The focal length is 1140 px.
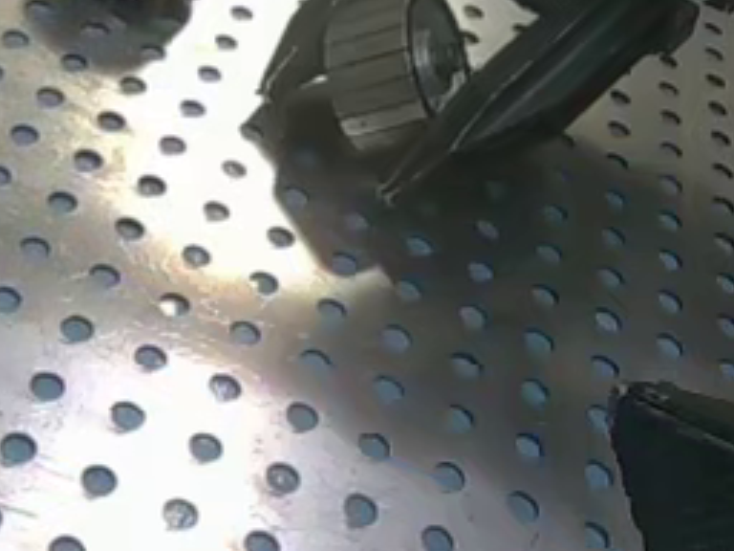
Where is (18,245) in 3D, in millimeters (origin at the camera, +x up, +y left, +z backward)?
(6, 70, -222)

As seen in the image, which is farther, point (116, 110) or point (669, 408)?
point (116, 110)

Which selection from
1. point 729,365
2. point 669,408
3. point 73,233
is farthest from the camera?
point 729,365

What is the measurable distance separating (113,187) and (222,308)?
3.9 centimetres

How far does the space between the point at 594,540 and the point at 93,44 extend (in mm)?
163

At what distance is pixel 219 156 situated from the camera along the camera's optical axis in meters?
0.259

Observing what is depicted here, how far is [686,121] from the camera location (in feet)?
1.105

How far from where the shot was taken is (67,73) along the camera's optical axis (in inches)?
10.38

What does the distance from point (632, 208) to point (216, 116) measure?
0.107 meters

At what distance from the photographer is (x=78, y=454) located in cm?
19.3

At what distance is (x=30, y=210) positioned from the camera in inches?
9.04

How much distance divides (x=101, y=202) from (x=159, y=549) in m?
0.084

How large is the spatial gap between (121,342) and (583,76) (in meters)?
0.118

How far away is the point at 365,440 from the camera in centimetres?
21.7

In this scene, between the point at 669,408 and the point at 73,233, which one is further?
the point at 73,233

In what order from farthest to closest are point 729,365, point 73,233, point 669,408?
point 729,365
point 73,233
point 669,408

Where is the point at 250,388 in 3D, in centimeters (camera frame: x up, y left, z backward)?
(-2.2, 2.2, -21.6)

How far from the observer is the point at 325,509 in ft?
0.663

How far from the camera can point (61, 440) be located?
19.4cm

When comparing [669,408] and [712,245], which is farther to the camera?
[712,245]

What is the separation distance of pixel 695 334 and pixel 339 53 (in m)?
0.104

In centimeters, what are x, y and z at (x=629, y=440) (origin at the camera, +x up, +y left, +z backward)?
(-1.5, -2.3, -10.6)

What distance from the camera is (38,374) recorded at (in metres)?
0.202
